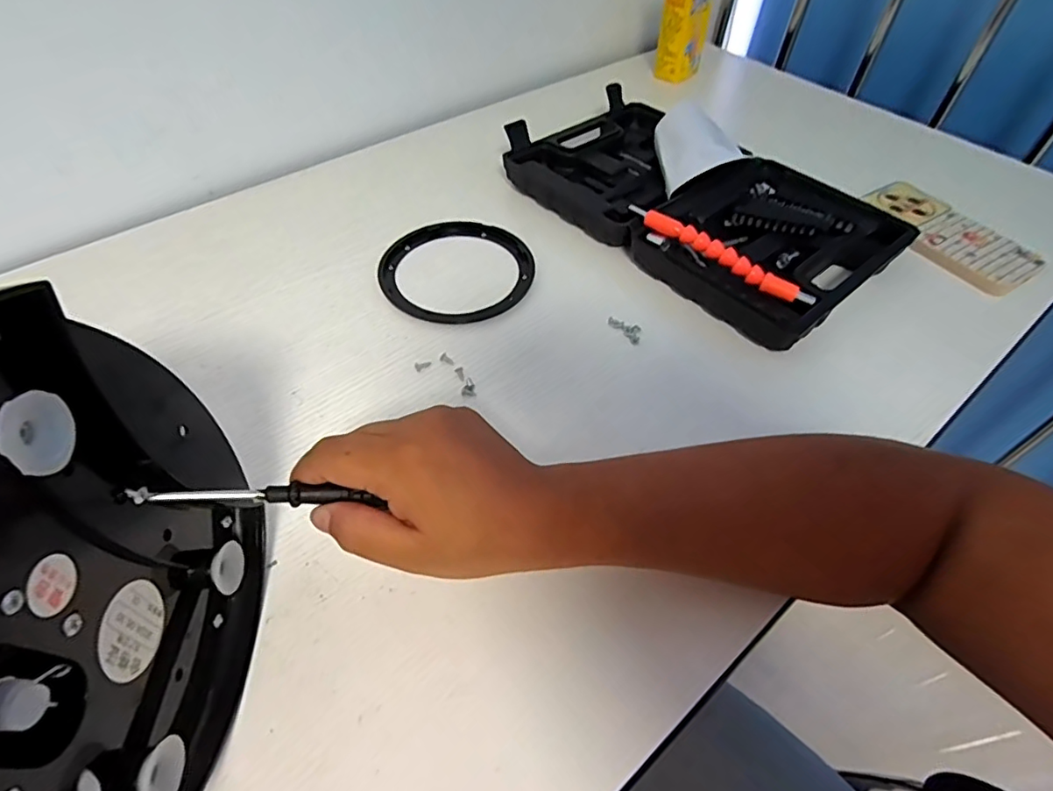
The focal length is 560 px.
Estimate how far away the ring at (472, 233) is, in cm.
48.5
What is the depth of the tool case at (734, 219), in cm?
53.1
